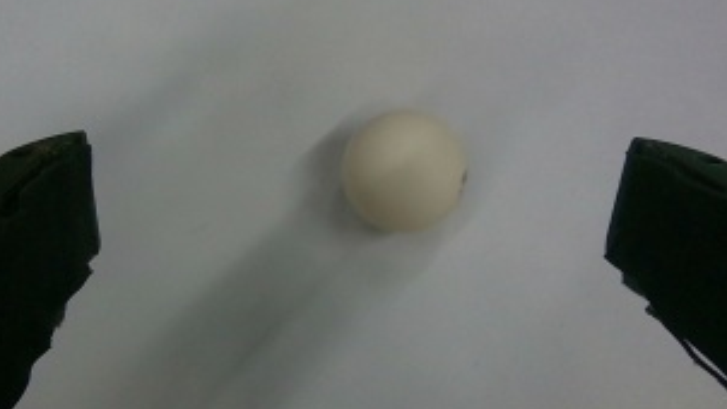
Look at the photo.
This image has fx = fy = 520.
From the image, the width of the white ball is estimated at 38 mm.
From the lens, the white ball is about 156 mm away.
